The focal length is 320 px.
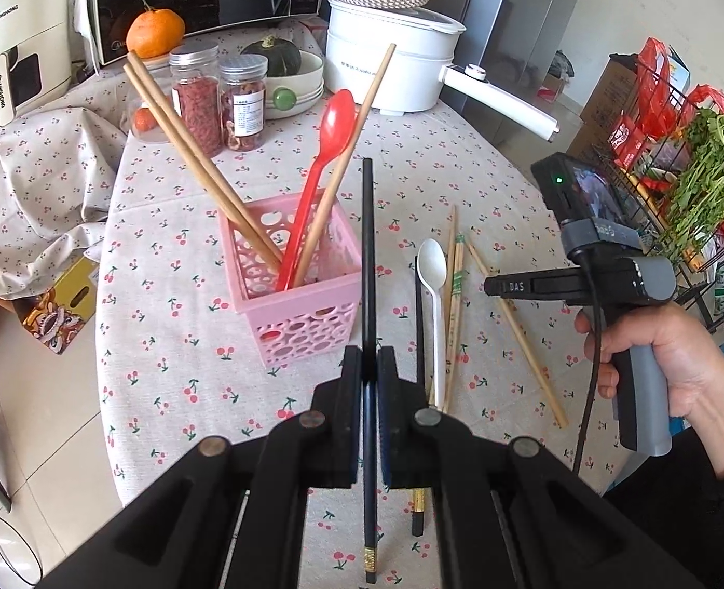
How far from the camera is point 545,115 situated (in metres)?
0.377

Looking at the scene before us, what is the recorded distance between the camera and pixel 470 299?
0.292 m

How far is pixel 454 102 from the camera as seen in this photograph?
1.936 feet

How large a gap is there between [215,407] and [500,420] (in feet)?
0.726

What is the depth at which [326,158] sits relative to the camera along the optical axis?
174mm

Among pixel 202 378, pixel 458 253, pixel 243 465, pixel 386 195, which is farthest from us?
pixel 386 195

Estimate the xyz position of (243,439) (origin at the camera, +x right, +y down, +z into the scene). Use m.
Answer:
(-0.083, 0.102, 0.196)

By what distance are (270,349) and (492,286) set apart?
0.163 metres

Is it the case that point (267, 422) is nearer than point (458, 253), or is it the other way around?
point (267, 422)

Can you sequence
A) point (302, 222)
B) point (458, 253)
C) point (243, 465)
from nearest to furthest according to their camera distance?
point (243, 465), point (302, 222), point (458, 253)

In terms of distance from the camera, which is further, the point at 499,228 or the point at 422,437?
the point at 499,228

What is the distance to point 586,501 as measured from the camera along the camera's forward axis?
0.141 ft

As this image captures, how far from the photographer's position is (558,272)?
0.555 ft

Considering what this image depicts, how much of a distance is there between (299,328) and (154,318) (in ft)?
0.468

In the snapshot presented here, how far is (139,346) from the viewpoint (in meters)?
0.214

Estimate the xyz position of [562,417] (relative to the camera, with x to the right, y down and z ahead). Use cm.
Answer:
(17.8, 11.3, 22.9)

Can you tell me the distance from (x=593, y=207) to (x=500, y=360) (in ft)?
0.513

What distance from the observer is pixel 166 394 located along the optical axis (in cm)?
20.1

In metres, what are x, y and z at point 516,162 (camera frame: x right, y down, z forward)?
(0.597, -0.503, 1.052)

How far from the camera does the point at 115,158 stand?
39.9 cm

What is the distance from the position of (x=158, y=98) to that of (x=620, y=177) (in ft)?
1.907

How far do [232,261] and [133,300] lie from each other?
0.518 feet
